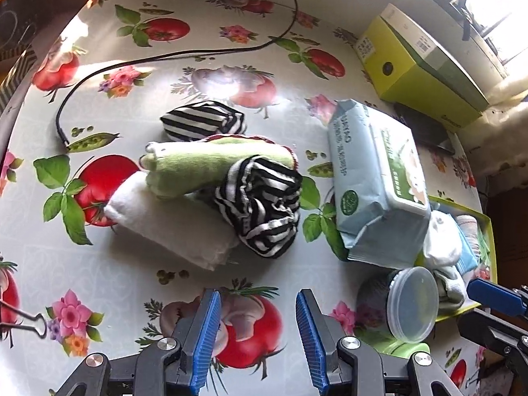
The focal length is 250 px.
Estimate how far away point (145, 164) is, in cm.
14.5
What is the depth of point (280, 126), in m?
0.249
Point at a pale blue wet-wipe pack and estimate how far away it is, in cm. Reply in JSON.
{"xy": [379, 182], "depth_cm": 19.2}
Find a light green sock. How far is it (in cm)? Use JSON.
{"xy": [180, 167], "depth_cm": 13.9}
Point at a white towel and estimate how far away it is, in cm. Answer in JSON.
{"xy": [180, 223], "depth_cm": 17.7}
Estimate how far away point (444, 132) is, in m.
0.362
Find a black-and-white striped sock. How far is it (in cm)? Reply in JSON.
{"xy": [258, 194], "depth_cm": 17.2}
